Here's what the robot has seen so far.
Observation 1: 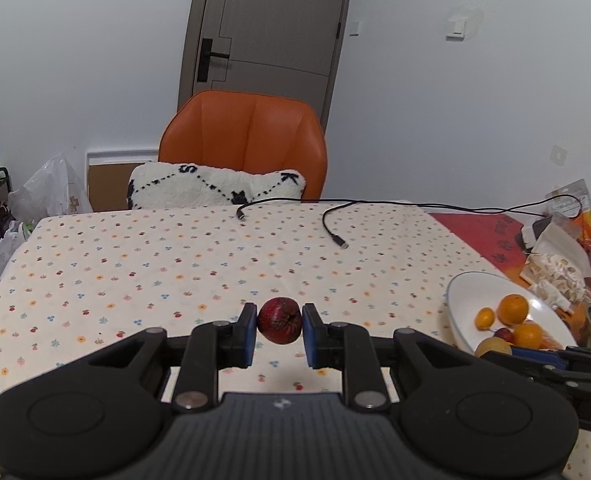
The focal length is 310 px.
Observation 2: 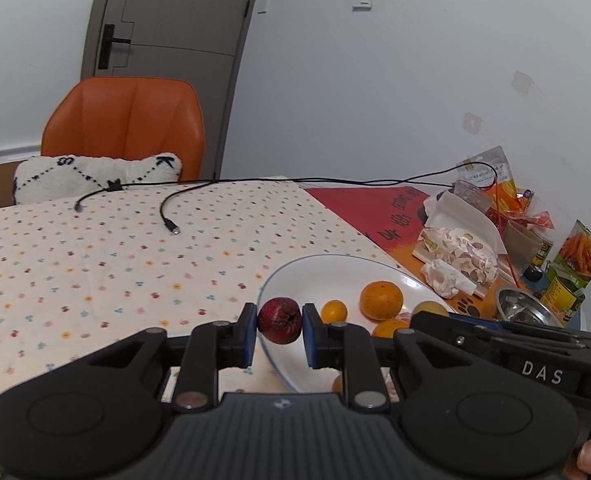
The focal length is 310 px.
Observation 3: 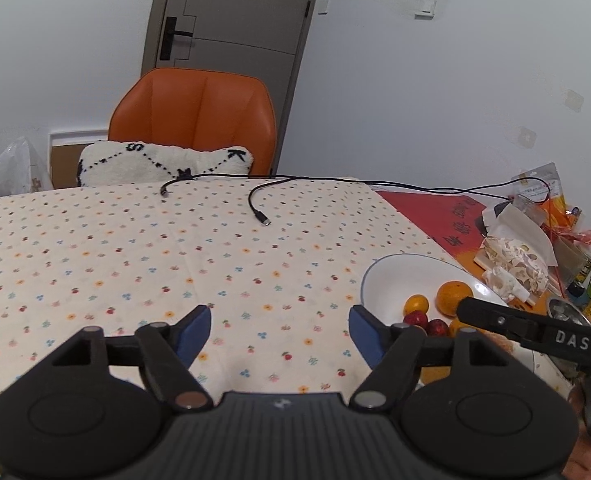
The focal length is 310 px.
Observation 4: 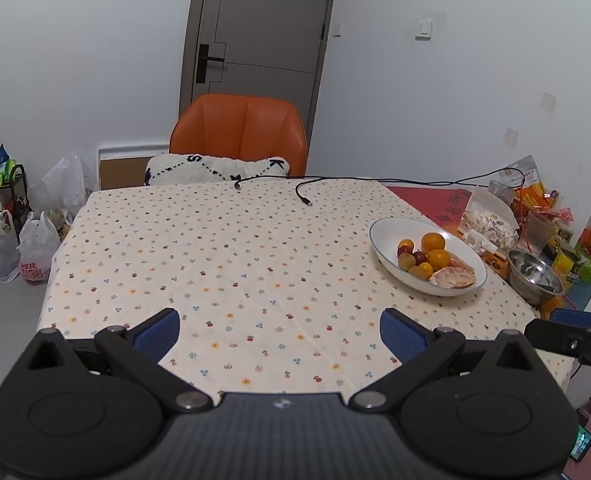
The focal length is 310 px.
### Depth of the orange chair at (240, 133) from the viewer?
About 103.7 cm.

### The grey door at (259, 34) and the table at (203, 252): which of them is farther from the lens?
The grey door.

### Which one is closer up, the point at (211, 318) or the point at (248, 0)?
The point at (211, 318).

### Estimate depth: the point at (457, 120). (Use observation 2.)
About 74.6 cm.

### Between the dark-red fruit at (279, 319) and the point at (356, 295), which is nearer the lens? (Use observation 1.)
The dark-red fruit at (279, 319).

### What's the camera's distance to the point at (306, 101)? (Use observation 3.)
About 157.8 cm.

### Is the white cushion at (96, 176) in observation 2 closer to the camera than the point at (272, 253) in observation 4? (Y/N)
N.

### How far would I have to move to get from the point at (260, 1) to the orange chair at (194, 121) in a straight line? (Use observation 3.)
About 105.1 cm.

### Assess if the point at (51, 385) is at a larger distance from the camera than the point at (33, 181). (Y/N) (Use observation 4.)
N.

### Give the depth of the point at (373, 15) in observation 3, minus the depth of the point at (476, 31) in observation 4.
24.4 cm.

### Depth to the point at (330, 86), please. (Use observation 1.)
About 166.4 cm.

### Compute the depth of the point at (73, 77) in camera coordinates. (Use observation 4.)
About 115.9 cm.

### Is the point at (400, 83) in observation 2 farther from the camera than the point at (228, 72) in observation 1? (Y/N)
N.

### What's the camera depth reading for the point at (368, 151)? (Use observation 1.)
About 146.6 cm.

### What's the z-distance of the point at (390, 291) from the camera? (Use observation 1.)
About 34.9 cm.

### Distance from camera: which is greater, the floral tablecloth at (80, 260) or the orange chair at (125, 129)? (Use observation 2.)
The orange chair.

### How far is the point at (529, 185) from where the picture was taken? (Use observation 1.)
About 75.2 cm.

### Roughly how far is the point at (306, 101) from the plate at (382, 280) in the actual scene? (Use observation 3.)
About 151.6 cm.

